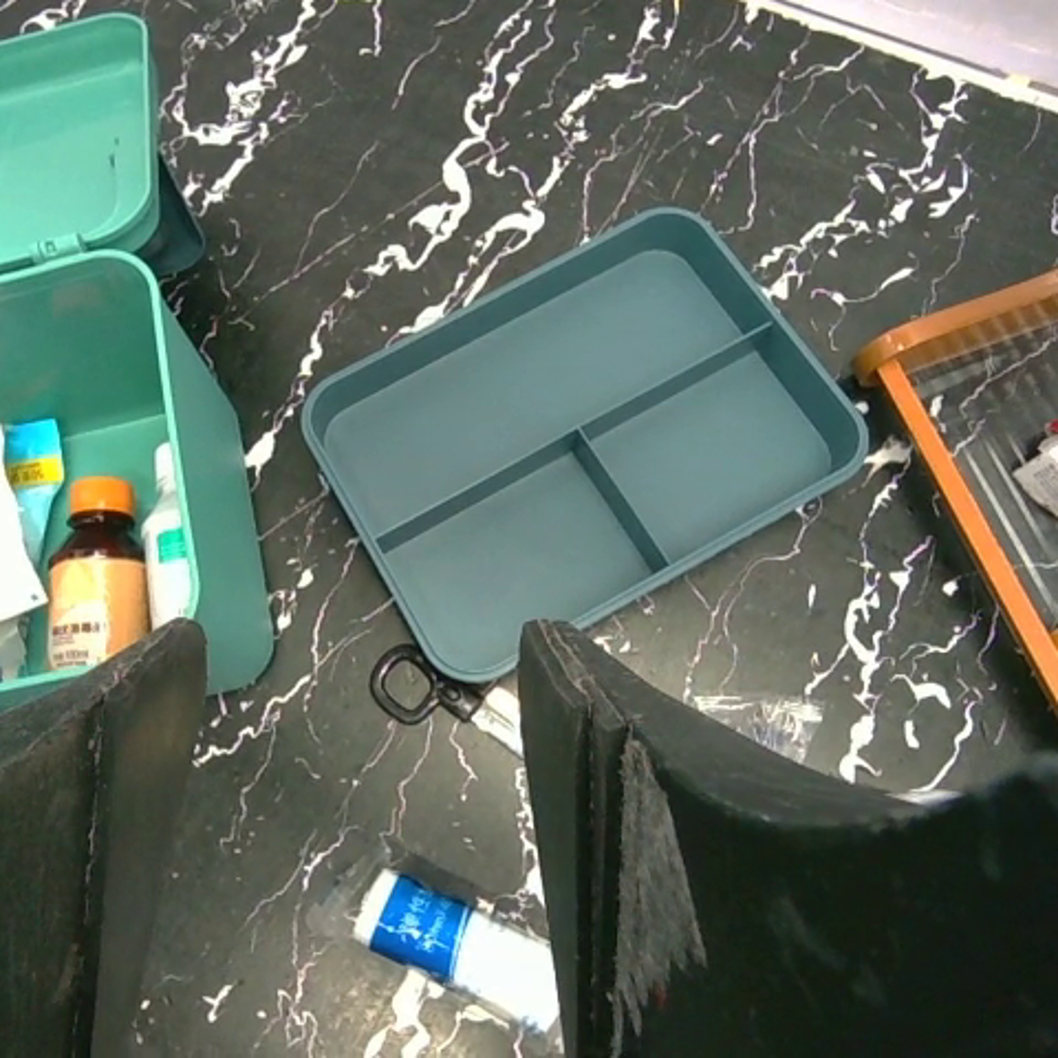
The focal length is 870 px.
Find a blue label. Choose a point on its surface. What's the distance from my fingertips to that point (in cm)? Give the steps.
Where the fingertips would meet: pixel (359, 635), depth ~ 14.9 cm
Blue label: pixel (417, 931), depth ~ 33.1 cm
Ahead = object depth - fingertip depth = 33.1 - 14.9 = 18.2 cm
Right of the fingertips ~ 1.2 cm
Down from the fingertips ~ 13.4 cm
Distance = sqrt(ahead**2 + right**2 + down**2) = sqrt(18.2**2 + 1.2**2 + 13.4**2) = 22.6 cm
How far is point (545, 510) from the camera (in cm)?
39.8
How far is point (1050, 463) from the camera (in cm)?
36.2
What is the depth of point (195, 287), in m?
0.457
